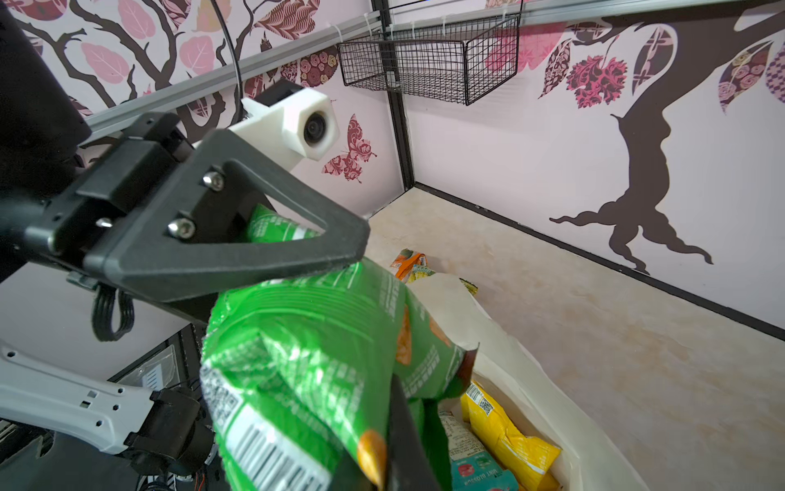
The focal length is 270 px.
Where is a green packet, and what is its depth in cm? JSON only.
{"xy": [309, 341], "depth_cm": 6.9}
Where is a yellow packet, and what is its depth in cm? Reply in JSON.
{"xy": [524, 454], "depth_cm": 29.9}
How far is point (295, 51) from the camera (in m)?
0.60
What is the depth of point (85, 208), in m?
0.10
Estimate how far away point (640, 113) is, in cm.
44.2
